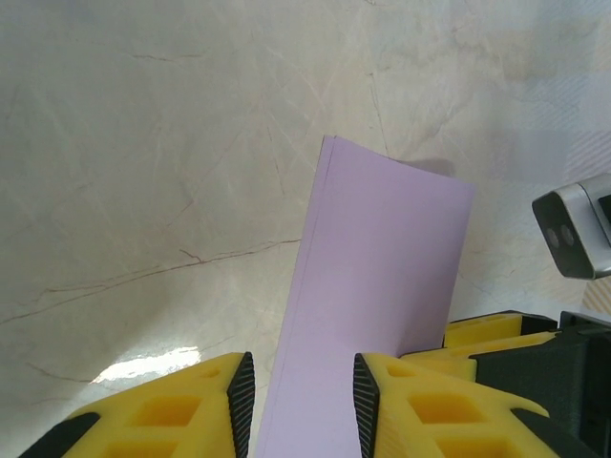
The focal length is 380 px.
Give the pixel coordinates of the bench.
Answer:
(144,143)

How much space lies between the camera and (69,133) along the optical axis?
0.080 meters

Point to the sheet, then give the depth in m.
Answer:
[382,259], 0.167 m

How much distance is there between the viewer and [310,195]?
5.13 inches

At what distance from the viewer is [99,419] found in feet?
0.203

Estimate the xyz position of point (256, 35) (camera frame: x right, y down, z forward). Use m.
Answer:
(-0.012, -0.055, 0.104)

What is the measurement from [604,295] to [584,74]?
1.060 feet

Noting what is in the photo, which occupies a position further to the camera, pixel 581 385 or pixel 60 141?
pixel 581 385

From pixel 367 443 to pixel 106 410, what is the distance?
2.02 inches

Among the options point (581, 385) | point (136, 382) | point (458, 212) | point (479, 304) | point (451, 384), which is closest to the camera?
point (451, 384)

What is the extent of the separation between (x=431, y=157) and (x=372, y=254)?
57 millimetres

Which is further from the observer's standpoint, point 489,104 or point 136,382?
point 489,104

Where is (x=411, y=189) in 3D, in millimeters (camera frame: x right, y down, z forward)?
(51, -19, 172)

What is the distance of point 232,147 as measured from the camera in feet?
0.349

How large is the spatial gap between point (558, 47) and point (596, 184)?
0.167 meters

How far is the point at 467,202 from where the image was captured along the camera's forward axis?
21.2cm

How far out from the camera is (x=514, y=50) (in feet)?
0.706

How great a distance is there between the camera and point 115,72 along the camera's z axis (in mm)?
83

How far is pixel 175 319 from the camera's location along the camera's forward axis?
10.5 cm
